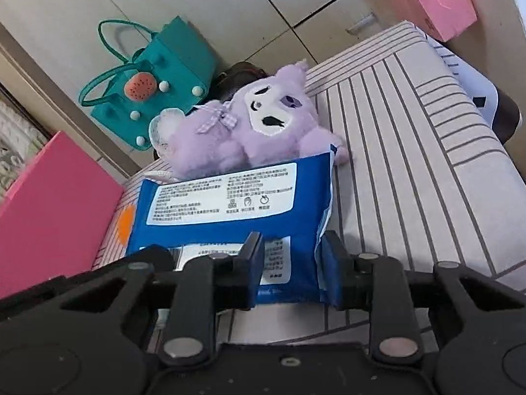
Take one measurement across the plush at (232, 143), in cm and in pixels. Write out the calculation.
True span ~ 9.9 cm
Endpoints: (170, 166), (316, 113)
Span in the image = sqrt((316 - 170)**2 + (166 - 113)**2) = 155 px
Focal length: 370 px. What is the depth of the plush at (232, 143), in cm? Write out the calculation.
Distance from the camera = focal length * true span / span in the image = 370 * 9.9 / 155 = 23.6 cm
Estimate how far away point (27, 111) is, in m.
1.122
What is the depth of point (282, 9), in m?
0.975
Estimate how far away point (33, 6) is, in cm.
86.4
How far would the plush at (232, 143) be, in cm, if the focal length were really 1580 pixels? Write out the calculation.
Distance from the camera = focal length * true span / span in the image = 1580 * 9.9 / 155 = 100.9 cm
